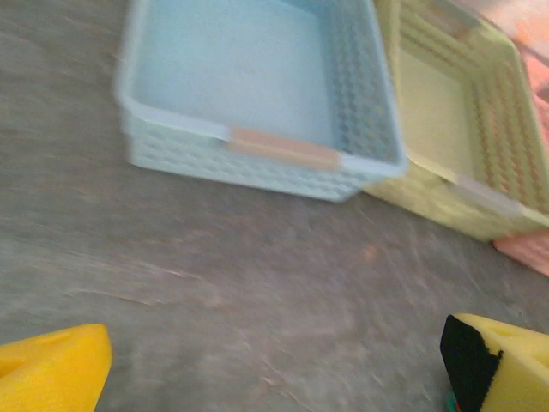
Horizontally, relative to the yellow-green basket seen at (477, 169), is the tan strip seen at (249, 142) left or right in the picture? left
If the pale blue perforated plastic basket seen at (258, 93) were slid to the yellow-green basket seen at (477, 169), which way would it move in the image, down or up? down
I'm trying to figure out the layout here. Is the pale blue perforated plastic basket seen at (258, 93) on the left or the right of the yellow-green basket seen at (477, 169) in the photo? left
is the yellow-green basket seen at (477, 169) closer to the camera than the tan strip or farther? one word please farther
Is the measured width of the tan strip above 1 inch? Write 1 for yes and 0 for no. 0
